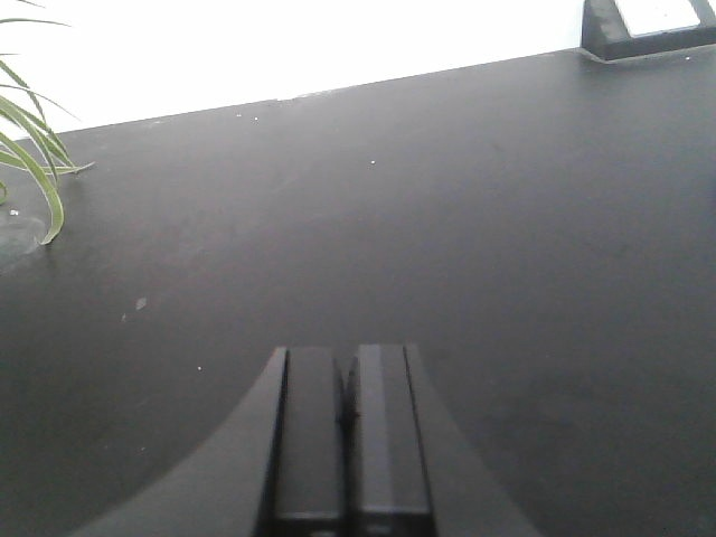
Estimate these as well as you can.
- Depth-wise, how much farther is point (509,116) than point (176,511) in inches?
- Approx. 21.3 inches
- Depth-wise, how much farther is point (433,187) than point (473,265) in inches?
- Approx. 4.3 inches
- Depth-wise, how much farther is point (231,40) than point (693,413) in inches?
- Approx. 20.1 inches
